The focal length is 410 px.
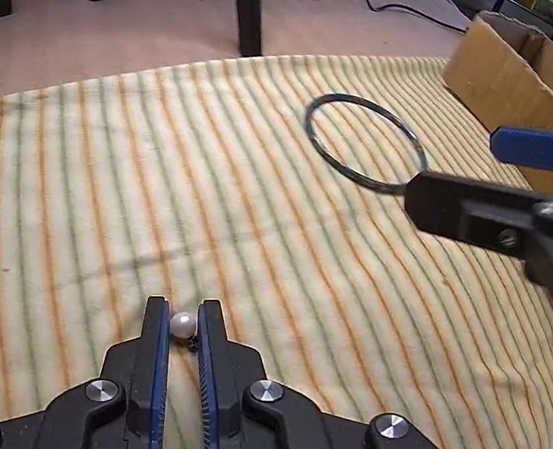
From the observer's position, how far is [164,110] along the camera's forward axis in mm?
175

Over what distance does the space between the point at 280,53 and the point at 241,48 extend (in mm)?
26

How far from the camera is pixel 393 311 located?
0.150 m

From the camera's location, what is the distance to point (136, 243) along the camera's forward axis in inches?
5.23

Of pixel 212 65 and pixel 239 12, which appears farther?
pixel 239 12

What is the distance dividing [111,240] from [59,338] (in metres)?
0.039

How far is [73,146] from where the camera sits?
0.148m

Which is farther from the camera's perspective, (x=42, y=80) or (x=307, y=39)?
(x=307, y=39)

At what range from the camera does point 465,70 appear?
0.264m

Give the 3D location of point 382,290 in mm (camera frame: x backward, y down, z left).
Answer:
(-154, 25, -42)

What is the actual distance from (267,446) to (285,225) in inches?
3.85

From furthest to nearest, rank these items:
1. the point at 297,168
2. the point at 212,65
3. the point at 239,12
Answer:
the point at 239,12 → the point at 212,65 → the point at 297,168

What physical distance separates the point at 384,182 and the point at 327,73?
88 mm

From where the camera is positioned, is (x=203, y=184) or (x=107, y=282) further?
(x=203, y=184)

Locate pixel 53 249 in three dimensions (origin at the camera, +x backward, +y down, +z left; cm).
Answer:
(-12.1, 0.9, 7.3)

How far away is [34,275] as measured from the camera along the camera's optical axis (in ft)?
0.371

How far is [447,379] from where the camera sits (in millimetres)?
140

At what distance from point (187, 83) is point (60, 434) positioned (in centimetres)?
17.1

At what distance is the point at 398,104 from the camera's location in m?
0.244

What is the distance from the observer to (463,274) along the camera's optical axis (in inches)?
6.84

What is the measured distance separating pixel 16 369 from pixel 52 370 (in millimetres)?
11

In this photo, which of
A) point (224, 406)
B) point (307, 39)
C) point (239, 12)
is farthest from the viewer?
point (307, 39)

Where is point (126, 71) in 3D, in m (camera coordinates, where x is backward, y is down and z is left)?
(-0.191, -0.080, 0.075)
